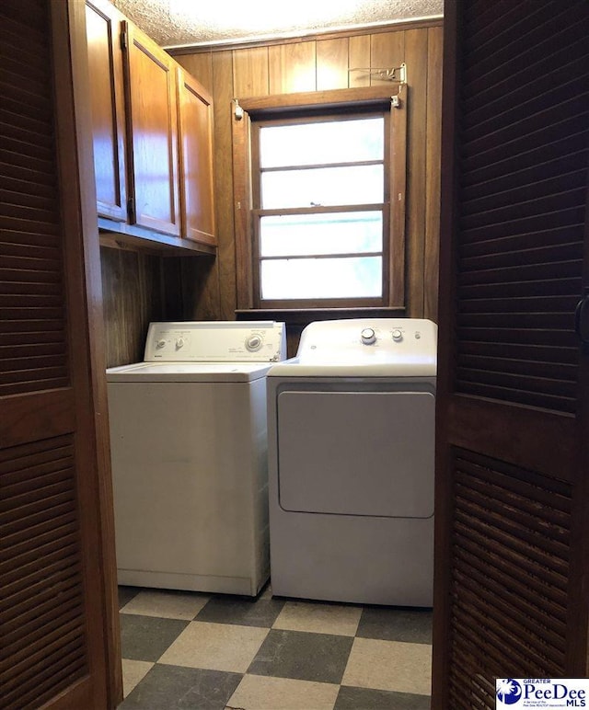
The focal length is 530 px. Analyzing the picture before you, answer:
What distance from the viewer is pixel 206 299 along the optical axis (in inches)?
106

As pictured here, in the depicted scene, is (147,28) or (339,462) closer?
(339,462)

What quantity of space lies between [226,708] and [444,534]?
780 mm

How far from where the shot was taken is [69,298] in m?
1.21

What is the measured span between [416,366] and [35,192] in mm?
1255

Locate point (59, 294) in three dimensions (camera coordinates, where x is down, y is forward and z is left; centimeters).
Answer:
(-14, 120, 54)

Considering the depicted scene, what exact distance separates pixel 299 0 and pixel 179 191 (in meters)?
0.93

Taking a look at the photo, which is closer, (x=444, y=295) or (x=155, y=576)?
(x=444, y=295)

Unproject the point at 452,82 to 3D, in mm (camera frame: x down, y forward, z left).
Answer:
(-565, 1087, -327)

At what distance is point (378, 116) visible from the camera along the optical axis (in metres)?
2.47

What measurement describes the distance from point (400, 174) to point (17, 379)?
1.89 metres

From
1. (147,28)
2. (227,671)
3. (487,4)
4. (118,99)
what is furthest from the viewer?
(147,28)

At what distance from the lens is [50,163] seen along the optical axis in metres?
1.17

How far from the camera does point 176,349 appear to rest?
2488mm

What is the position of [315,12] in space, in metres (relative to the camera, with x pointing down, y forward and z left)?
(-1.48, 2.27, -0.09)

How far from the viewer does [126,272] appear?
2430 millimetres

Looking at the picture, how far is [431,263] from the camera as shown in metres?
2.43

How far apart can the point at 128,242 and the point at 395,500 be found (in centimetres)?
154

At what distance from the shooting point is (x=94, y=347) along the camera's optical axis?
1.27 meters

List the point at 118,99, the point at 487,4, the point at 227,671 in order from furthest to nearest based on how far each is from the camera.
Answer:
1. the point at 118,99
2. the point at 227,671
3. the point at 487,4

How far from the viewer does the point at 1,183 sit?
3.57ft

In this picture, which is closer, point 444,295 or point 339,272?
point 444,295

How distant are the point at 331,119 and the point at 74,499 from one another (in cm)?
206
